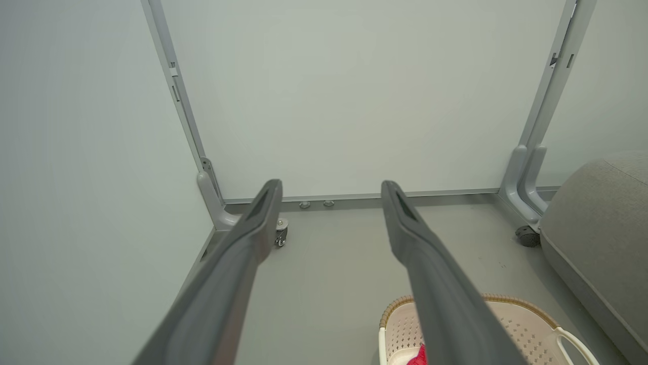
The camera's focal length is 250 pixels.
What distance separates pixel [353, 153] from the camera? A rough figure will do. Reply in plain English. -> The distance between the lens and pixel [353, 153] is 0.74 meters.
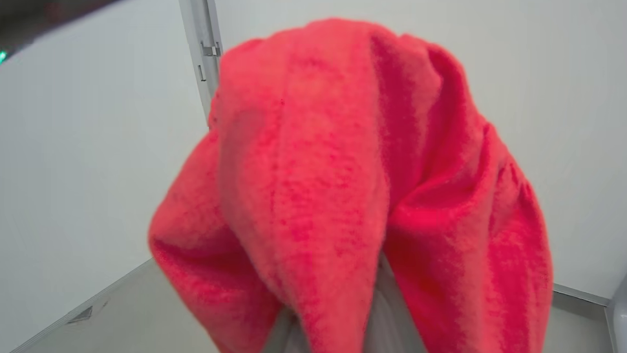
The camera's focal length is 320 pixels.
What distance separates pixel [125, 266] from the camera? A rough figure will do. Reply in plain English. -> The distance between the lens and pixel [125, 266] is 0.69 meters.
